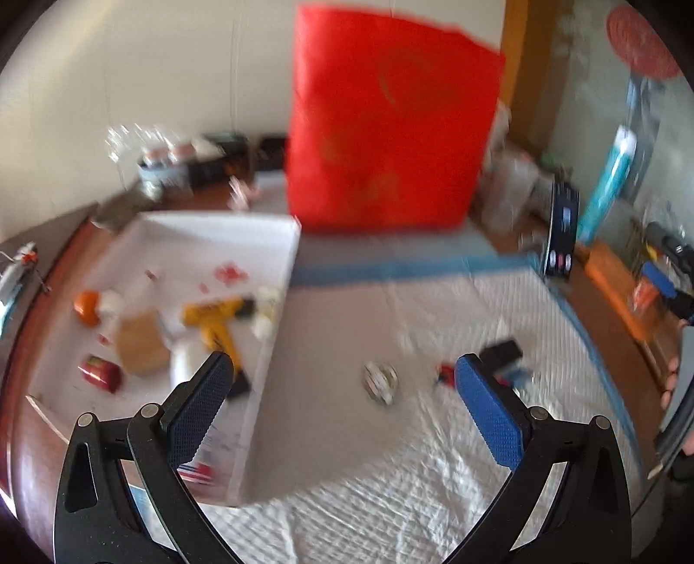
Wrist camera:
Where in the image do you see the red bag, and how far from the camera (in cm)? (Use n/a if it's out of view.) column 390, row 129, 26.3 cm
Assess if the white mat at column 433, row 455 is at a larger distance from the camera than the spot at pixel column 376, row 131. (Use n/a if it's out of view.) No
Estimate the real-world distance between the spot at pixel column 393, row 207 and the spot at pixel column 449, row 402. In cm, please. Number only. 24.4
